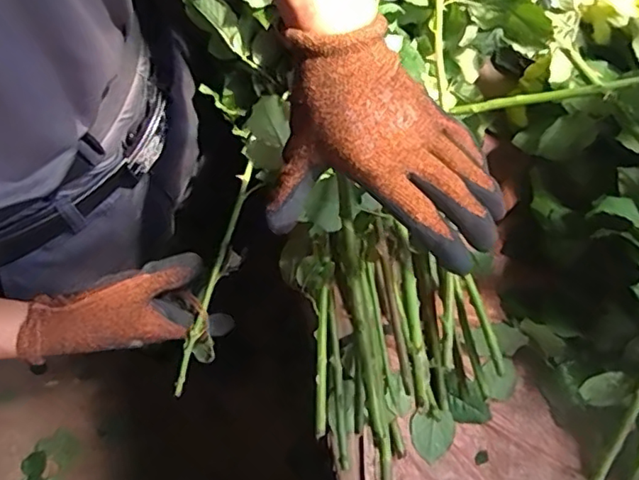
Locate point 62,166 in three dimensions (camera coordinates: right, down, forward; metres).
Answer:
(-0.169, -0.048, 0.366)

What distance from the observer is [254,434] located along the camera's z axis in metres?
1.113

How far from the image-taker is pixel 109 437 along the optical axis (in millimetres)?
1208

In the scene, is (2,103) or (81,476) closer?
(2,103)

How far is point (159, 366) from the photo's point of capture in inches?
43.67

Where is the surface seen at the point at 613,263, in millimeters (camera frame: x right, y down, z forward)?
(262, 21, 514)

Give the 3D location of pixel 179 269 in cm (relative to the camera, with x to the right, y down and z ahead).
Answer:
(-11.7, 2.5, 46.8)

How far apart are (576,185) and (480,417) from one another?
9.20 inches

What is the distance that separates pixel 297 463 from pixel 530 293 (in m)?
0.712

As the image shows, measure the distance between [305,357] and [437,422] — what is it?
2.446 ft

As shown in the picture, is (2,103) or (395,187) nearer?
(2,103)

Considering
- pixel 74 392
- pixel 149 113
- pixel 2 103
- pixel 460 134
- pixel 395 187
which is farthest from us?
pixel 74 392

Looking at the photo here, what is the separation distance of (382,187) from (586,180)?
28.2 centimetres

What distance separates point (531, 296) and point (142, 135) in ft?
1.291

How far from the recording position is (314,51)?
1.045 feet

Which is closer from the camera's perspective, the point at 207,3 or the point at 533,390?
the point at 207,3

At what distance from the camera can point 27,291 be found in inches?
18.17

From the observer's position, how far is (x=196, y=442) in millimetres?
1143

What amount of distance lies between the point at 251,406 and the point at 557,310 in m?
0.750

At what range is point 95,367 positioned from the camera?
1185mm

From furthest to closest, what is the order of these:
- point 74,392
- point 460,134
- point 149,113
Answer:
point 74,392, point 149,113, point 460,134

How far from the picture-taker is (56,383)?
4.059 ft

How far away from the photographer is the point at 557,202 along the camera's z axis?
54.8 centimetres
